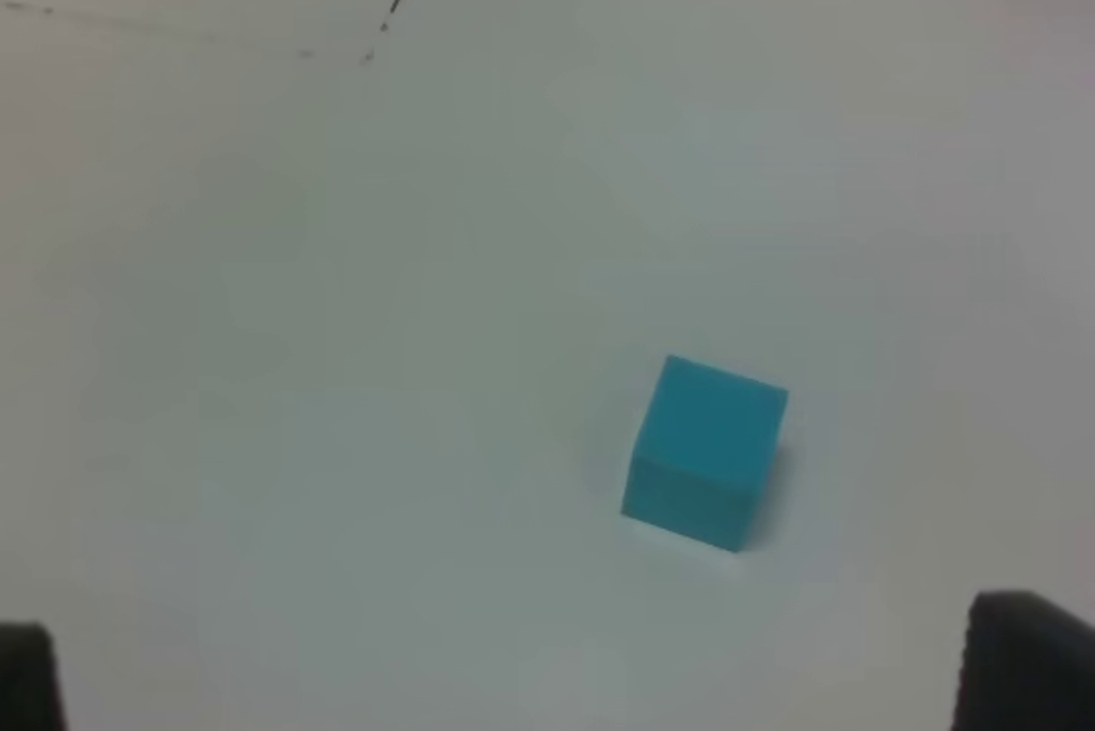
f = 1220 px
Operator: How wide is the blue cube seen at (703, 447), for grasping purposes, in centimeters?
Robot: 4.4 cm.
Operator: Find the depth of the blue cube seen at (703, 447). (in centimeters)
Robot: 39.9 cm.
